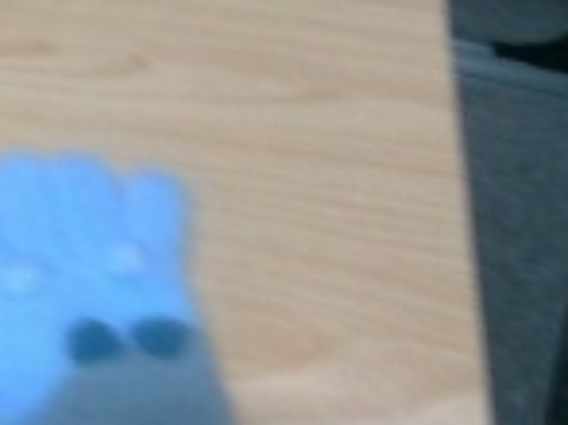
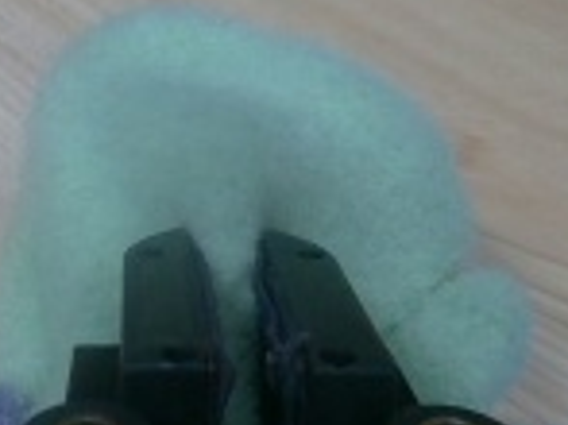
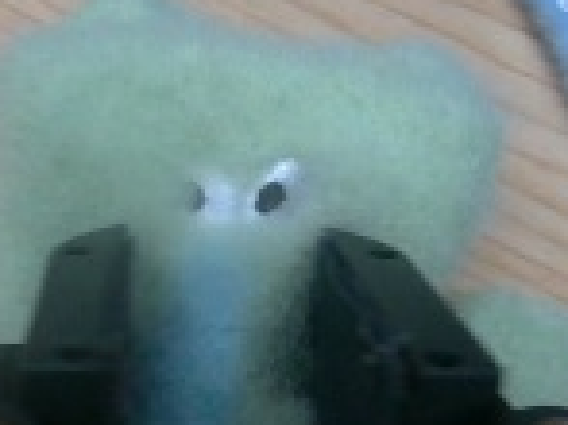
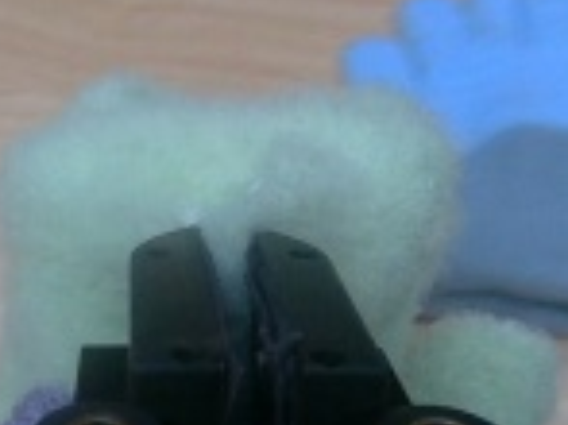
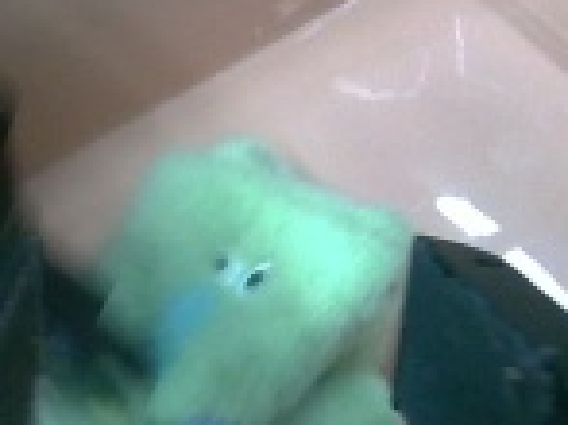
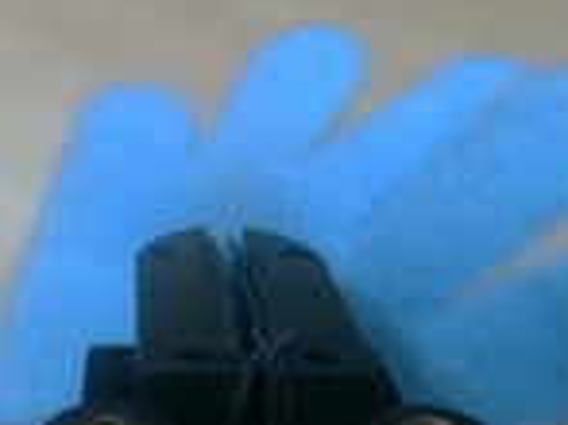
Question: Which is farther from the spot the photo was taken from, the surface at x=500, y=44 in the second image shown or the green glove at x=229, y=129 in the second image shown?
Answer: The surface at x=500, y=44 in the second image shown.

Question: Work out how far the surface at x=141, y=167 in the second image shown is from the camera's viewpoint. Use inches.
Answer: 5.1 inches.

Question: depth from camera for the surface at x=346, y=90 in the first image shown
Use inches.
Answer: 11.7 inches.

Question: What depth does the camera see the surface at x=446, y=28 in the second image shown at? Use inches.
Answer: 7.7 inches.

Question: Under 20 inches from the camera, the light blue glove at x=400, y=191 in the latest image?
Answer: Yes.

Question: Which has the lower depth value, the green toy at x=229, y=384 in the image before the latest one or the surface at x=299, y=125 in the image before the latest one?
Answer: The green toy at x=229, y=384 in the image before the latest one.

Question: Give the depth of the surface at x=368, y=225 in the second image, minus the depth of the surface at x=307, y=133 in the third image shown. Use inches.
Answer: 1.8 inches.

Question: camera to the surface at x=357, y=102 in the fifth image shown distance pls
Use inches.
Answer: 11.0 inches.

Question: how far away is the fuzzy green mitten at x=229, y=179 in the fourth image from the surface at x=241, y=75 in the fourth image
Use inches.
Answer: 6.1 inches.

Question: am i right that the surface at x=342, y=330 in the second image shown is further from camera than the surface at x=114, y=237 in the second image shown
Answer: No.

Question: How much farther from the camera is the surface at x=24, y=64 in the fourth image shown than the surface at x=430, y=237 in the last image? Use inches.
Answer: 2.9 inches.

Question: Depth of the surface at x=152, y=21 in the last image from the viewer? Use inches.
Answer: 9.5 inches.

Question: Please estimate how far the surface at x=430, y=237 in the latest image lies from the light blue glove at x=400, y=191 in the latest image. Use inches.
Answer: 0.6 inches.

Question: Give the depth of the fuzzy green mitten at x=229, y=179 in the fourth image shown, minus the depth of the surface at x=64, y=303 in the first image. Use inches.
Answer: -3.1 inches.

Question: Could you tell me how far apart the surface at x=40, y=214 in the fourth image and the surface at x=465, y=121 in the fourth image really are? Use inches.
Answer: 6.1 inches.

